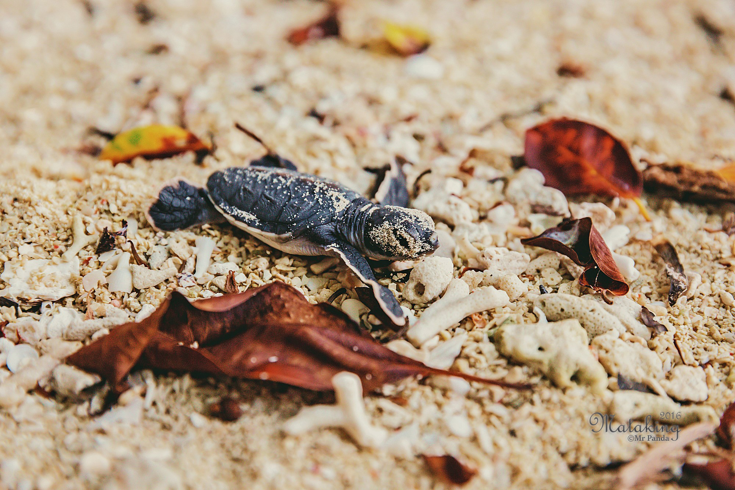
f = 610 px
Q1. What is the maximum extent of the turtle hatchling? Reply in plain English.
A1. The physical length of the turtle hatchling comes to roughly 7.1 cm.

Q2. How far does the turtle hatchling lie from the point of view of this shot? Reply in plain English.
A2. The turtle hatchling lies at roughly 15.4 cm from the camera.

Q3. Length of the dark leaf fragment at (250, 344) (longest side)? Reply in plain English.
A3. Based on the photo, the length of the dark leaf fragment at (250, 344) is estimated at 9.6 cm.

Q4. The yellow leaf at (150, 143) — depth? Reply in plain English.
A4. The yellow leaf at (150, 143) has a depth from the camera of 18.5 cm.

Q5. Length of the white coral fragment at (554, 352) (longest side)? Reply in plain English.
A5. End to end, the white coral fragment at (554, 352) spans about 2.4 cm.

